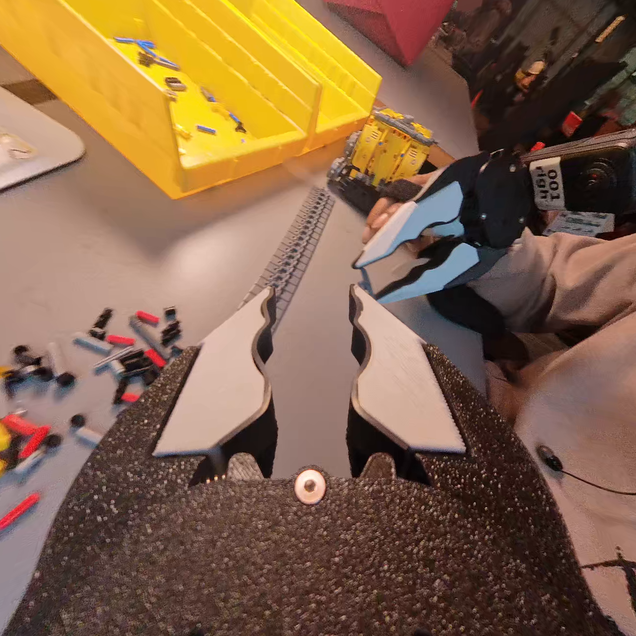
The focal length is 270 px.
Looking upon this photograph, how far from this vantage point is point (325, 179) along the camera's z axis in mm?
421

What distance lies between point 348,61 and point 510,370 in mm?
576

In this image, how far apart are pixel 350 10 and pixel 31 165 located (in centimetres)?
91.9

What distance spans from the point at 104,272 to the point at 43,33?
210 mm

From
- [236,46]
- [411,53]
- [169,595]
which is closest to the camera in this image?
[169,595]

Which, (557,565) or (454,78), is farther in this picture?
(454,78)

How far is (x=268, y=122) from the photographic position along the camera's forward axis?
36.8 centimetres

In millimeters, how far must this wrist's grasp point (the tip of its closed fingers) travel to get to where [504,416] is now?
304

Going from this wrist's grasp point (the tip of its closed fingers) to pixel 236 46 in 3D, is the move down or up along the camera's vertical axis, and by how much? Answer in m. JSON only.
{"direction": "up", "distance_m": 0.328}

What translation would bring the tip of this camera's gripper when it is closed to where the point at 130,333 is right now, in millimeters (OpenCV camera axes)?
(-140, 26, 46)

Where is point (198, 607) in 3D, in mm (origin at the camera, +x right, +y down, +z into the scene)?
(-17, 42, 38)

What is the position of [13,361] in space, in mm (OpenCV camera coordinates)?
(-186, 27, 163)

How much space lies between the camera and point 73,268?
8.01 inches

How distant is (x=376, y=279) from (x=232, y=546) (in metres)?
0.337

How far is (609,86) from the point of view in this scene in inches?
156.03

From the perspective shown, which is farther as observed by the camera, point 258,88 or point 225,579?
point 258,88

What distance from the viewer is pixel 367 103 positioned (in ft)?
1.591

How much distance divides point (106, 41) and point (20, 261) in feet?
0.549

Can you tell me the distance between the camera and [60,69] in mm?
241

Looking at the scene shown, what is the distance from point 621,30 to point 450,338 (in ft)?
20.540

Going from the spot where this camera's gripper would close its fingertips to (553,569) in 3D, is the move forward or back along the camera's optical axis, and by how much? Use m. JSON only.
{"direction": "back", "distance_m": 0.108}

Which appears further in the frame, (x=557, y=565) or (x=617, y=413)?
(x=617, y=413)

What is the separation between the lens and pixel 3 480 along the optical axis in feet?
0.458

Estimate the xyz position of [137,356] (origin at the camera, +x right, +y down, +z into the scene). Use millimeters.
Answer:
(-129, 28, 191)

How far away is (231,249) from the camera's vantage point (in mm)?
276

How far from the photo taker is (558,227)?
152.8 cm

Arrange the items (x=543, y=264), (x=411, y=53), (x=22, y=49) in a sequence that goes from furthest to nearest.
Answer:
(x=411, y=53), (x=543, y=264), (x=22, y=49)
